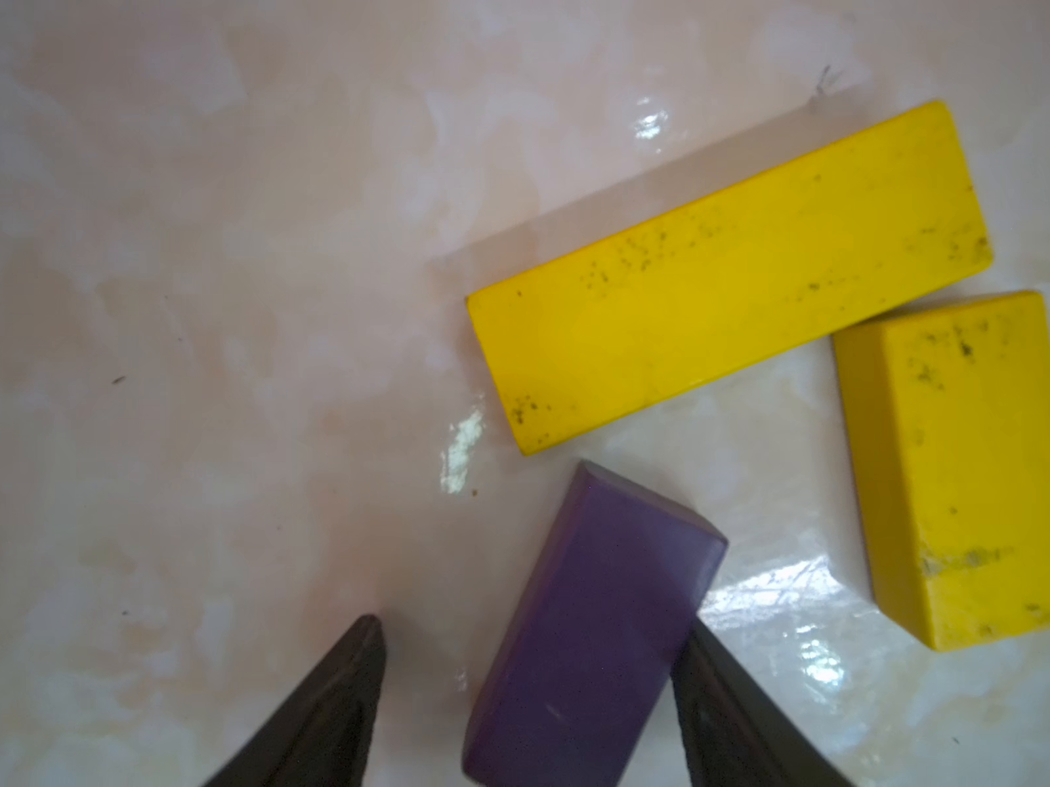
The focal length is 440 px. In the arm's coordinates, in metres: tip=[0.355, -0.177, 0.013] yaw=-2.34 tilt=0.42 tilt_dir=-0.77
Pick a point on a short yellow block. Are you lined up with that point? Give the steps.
Short yellow block: pixel (959, 469)
Where the gripper would land: (532, 635)
Gap right in the picture ≈ 0.078 m
Gap up in the picture ≈ 0.037 m
Picture right, in the arm's axes = (cos(yaw), sin(yaw)) = (cos(-2.34), sin(-2.34)) = (-0.696, -0.718)
Picture up, in the arm's axes = (-sin(yaw), cos(yaw)) = (0.718, -0.696)
Move = gap right × picture right + gap up × picture up = 0.078 × (-0.696, -0.718) + 0.037 × (0.718, -0.696) = (-0.028, -0.082) m
Goal = tip + move = (0.355, -0.177) + (-0.028, -0.082) = (0.327, -0.259) m
Distance to move = √((-0.028)² + (-0.082)²) = 0.087 m
Lined up (within 0.02 m)? 0.087 ≥ 0.02, so no
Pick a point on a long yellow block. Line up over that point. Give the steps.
Long yellow block: pixel (726, 273)
Where the gripper would land: (532, 635)
Gap right in the picture ≈ 0.034 m
Gap up in the picture ≈ 0.069 m
Picture right, in the arm's axes = (cos(yaw), sin(yaw)) = (cos(-2.34), sin(-2.34)) = (-0.696, -0.718)
Picture up, in the arm's axes = (-sin(yaw), cos(yaw)) = (0.718, -0.696)
Move = gap right × picture right + gap up × picture up = 0.034 × (-0.696, -0.718) + 0.069 × (0.718, -0.696) = (0.026, -0.072) m
Goal = tip + move = (0.355, -0.177) + (0.026, -0.072) = (0.381, -0.249) m
Distance to move = √(0.026² + (-0.072)²) = 0.077 m
Lined up before the move (within 0.02 m)? 0.077 ≥ 0.02, so no
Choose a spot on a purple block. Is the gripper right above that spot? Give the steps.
Purple block: pixel (596, 614)
Where the gripper would land: (532, 635)
Gap right in the picture ≈ 0.012 m
Gap up in the picture ≈ 0.013 m
Picture right, in the arm's axes = (cos(yaw), sin(yaw)) = (cos(-2.34), sin(-2.34)) = (-0.696, -0.718)
Picture up, in the arm's axes = (-sin(yaw), cos(yaw)) = (0.718, -0.696)
Move = gap right × picture right + gap up × picture up = 0.012 × (-0.696, -0.718) + 0.013 × (0.718, -0.696) = (0.001, -0.018) m
Goal = tip + move = (0.355, -0.177) + (0.001, -0.018) = (0.356, -0.195) m
Distance to move = √(0.001² + (-0.018)²) = 0.018 m
Lined up (within 0.02 m)? 0.018 < 0.02, so yes
